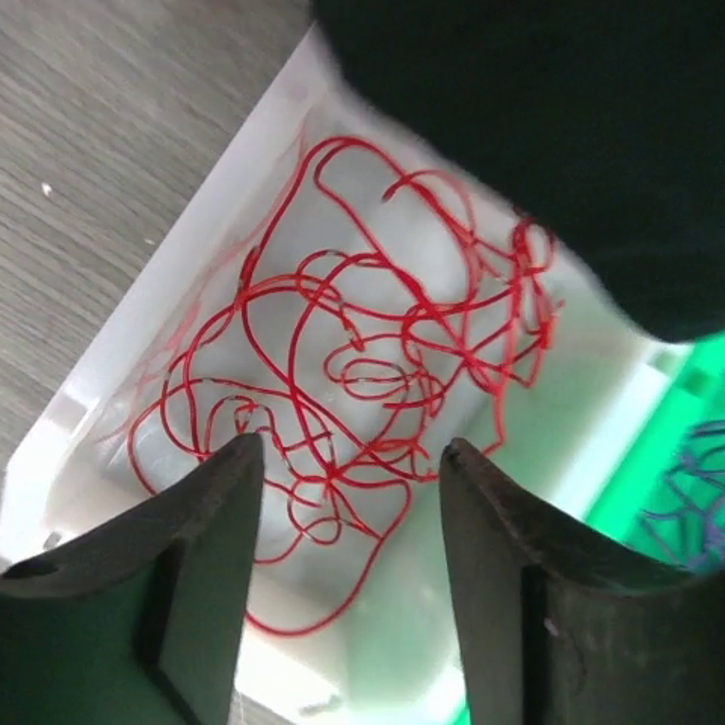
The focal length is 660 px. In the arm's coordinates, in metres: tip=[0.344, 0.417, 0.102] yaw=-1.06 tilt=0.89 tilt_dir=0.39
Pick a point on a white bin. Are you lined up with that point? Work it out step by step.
White bin: at (370, 671)
Going straight down, the gripper lands at: (317, 425)
Error right in the image ≈ 0.010 m
Error up in the image ≈ -0.065 m
Image right, in the arm's axes = (cos(yaw), sin(yaw)) = (cos(-1.06), sin(-1.06)) = (0.489, -0.872)
Image up, in the arm's axes = (-sin(yaw), cos(yaw)) = (0.872, 0.489)
Move = error right × image right + error up × image up = 0.010 × (0.489, -0.872) + (-0.065) × (0.872, 0.489) = (-0.052, -0.041) m
Goal = tip + move = (0.344, 0.417) + (-0.052, -0.041) = (0.292, 0.376) m
Length of the move = √((-0.052)² + (-0.041)²) = 0.066 m
Lined up (within 0.02 m)? 0.066 ≥ 0.02, so no
